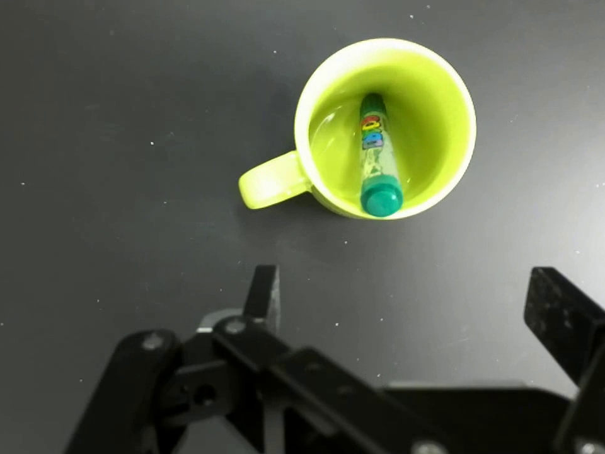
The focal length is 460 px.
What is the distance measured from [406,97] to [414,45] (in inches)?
2.11

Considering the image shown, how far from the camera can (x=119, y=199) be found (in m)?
0.314

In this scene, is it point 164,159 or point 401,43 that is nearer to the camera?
point 401,43

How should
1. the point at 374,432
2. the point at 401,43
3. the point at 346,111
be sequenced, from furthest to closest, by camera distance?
the point at 346,111 > the point at 401,43 > the point at 374,432

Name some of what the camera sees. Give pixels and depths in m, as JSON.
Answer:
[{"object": "marker", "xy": [379, 151], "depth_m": 0.225}]

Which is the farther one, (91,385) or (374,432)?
(91,385)

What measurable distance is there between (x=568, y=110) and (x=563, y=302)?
0.768 feet

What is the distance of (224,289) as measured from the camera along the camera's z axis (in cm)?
31.5

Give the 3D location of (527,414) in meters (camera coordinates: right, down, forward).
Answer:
(0.043, 0.036, 0.086)

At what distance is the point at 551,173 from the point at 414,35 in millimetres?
134

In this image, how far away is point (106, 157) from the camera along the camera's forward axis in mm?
314

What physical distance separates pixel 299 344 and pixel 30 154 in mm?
220

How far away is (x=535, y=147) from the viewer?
31.4 centimetres

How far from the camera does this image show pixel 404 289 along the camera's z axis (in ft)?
1.036

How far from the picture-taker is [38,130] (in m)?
0.314

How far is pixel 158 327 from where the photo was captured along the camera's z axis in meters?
0.316

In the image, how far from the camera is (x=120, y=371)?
0.324 feet

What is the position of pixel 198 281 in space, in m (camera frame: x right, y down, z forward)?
(-0.070, 0.037, 0.315)
